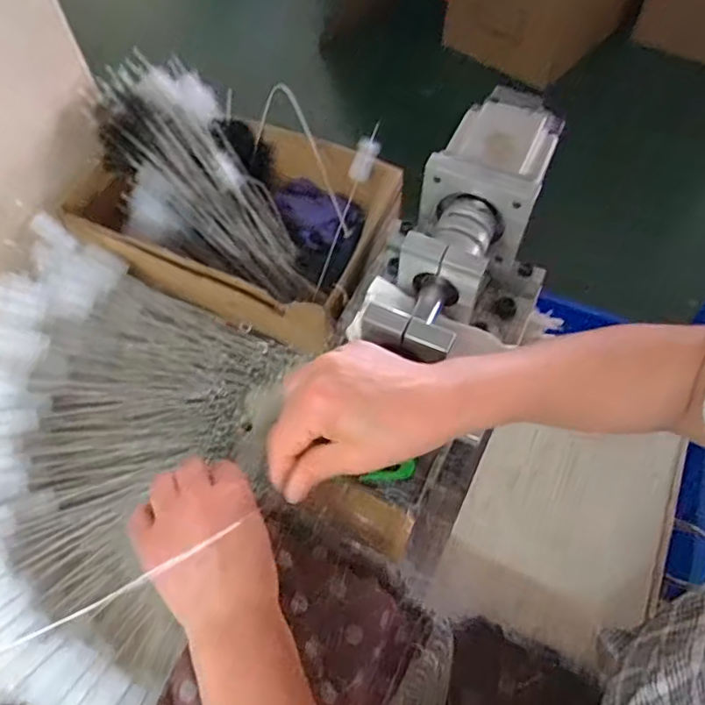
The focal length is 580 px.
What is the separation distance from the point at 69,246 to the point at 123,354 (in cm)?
10.5

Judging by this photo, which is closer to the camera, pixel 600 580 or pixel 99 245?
pixel 600 580

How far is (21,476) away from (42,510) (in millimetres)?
32

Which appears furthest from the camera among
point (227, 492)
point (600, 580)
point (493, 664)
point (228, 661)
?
point (600, 580)

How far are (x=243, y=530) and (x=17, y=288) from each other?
302 mm

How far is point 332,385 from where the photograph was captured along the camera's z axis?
0.31m

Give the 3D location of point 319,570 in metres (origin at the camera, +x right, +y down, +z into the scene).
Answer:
(-0.023, 0.153, 0.406)

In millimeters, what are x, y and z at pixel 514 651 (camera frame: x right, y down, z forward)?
(118, 219, 422)

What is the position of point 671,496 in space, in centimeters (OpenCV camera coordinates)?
(27.5, 12.5, 49.9)

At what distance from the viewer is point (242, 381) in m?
0.54

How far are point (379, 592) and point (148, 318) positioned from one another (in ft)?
1.02

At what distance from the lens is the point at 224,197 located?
56.0 cm

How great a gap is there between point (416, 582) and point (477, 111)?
39.2 cm

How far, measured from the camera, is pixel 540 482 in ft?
1.67

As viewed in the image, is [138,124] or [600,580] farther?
[138,124]

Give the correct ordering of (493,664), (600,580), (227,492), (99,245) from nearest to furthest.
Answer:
(227,492) < (493,664) < (600,580) < (99,245)

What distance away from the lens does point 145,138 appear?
21.34 inches

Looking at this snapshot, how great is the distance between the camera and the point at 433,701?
0.41 metres

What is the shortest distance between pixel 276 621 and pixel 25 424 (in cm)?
27.1

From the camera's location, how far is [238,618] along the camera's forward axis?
1.057ft

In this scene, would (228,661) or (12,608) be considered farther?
(12,608)

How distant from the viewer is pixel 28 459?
449 mm

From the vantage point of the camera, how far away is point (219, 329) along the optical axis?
54.3cm
